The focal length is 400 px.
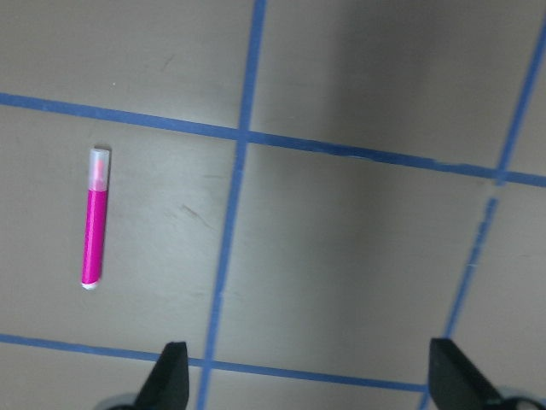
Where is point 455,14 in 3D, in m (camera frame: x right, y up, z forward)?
(0.154, 0.166, 0.349)

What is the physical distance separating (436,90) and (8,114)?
1.287 feet

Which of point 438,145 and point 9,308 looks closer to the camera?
point 438,145

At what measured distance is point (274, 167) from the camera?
0.38 metres

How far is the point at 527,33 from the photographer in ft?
1.16

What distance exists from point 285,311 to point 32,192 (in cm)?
27.7

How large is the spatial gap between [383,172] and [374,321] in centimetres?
16.2

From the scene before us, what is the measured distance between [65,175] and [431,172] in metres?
0.35

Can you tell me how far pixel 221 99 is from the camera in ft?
1.19

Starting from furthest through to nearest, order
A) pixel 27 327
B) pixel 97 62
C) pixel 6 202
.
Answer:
pixel 27 327, pixel 6 202, pixel 97 62

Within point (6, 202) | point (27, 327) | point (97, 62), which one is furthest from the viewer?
point (27, 327)

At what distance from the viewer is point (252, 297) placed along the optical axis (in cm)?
41.8

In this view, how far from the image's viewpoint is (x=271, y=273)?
41.1 cm

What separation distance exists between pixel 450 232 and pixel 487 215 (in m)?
0.04

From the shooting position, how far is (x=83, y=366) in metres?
0.44

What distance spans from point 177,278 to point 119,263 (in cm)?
6.1

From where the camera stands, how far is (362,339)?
17.10 inches

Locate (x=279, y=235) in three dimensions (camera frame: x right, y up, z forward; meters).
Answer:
(-0.001, -0.032, 0.399)

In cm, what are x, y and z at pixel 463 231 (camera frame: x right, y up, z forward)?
(18.6, -2.8, 40.4)

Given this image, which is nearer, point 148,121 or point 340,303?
point 148,121

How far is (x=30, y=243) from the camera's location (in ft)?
1.31

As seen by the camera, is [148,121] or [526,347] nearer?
[148,121]

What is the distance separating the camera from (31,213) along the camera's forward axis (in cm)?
39.1
